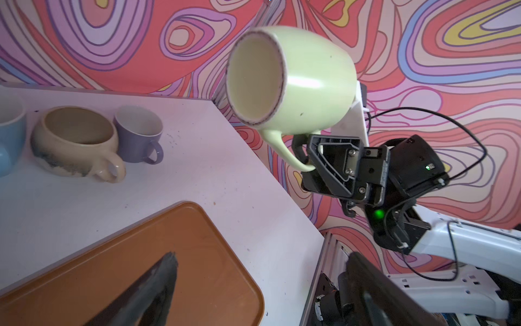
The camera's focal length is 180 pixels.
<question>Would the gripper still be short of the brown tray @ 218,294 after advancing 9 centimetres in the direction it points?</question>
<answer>Yep.</answer>
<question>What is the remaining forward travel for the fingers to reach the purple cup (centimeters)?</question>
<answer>Around 33.5 centimetres.</answer>
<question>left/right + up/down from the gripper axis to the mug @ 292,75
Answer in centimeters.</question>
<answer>Right by 2.0 centimetres; up by 8.1 centimetres.</answer>
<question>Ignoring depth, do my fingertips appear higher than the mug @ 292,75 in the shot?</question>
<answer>Nope.</answer>
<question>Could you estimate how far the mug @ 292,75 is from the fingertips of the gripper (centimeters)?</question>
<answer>Around 10.5 centimetres.</answer>
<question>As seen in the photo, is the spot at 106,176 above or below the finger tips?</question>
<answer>Above.</answer>
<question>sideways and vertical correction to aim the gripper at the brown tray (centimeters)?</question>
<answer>Left by 8.0 centimetres; down by 27.1 centimetres.</answer>
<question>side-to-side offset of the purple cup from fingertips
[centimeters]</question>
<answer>Left by 27.4 centimetres.</answer>
